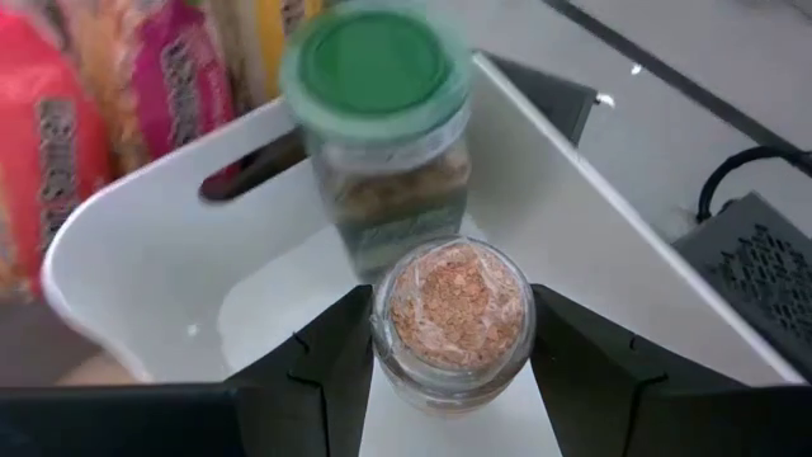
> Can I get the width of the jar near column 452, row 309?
3.8 centimetres.
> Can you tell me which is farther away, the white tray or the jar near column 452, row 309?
The white tray.
